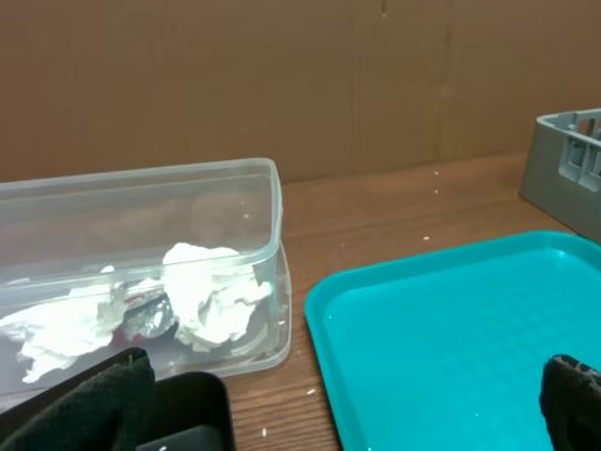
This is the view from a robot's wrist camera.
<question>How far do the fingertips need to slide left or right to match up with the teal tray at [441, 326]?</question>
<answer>Right: 7.7 cm</answer>
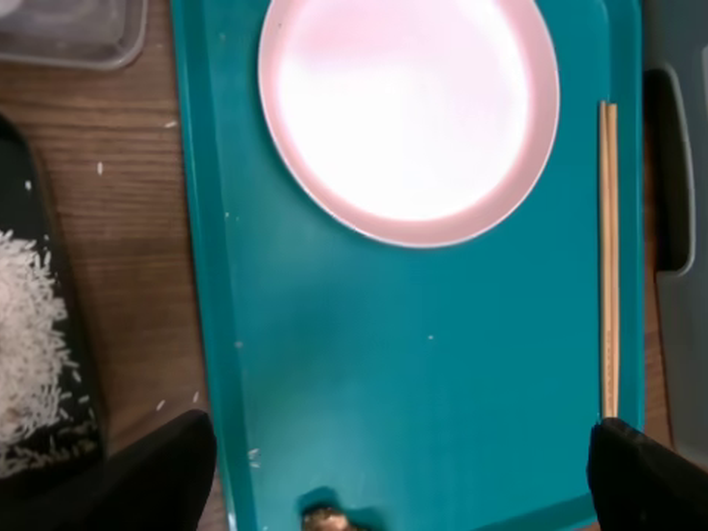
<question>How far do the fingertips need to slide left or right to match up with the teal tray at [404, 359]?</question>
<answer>Right: 0.1 cm</answer>
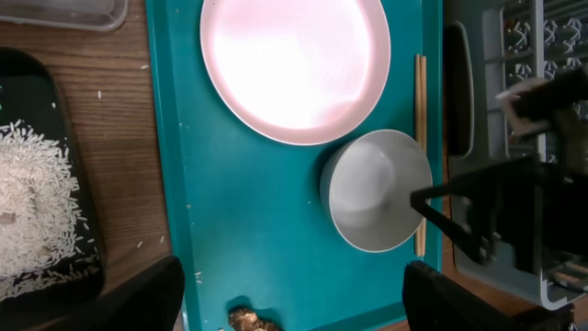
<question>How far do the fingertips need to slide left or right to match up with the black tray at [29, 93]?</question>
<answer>Left: 19.9 cm</answer>
